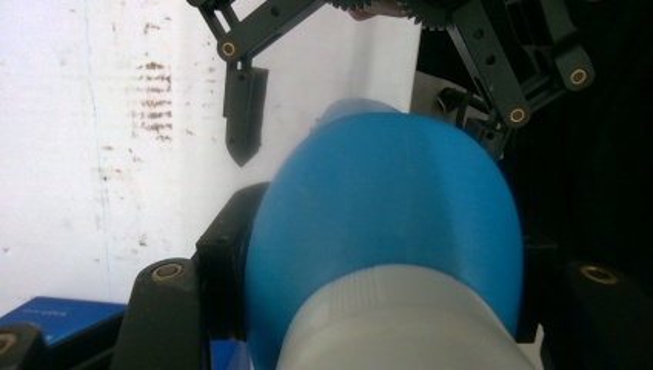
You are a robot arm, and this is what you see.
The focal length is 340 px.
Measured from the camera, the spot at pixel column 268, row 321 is 0.07 metres away.
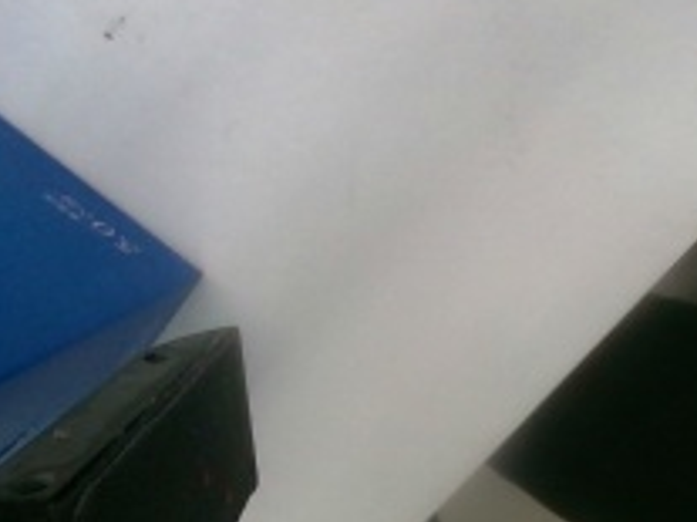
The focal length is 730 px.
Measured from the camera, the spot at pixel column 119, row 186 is 0.29 metres away.
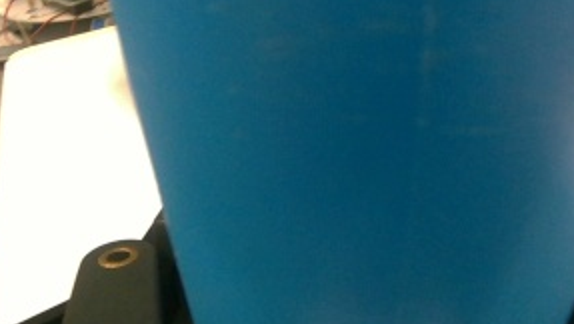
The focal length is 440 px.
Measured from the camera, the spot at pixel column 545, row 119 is 0.04 metres away.
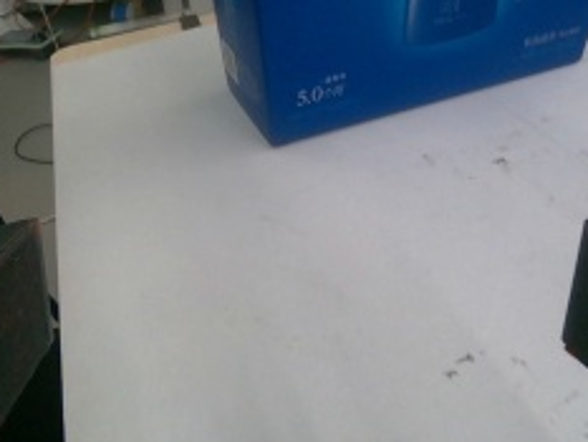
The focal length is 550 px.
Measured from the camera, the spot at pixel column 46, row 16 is 2.37 metres away.
